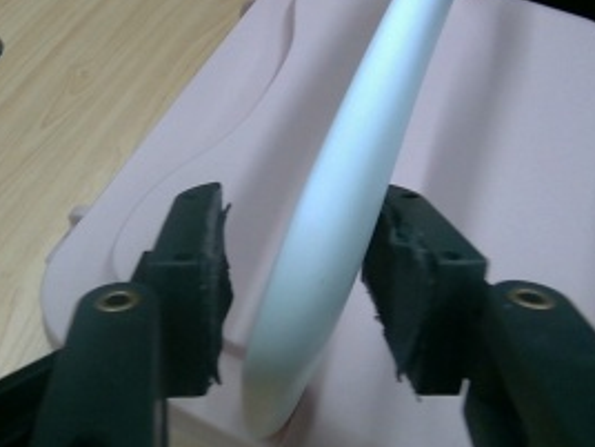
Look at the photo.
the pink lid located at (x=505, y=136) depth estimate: 0.221 m
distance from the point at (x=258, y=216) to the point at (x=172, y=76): 0.248 m
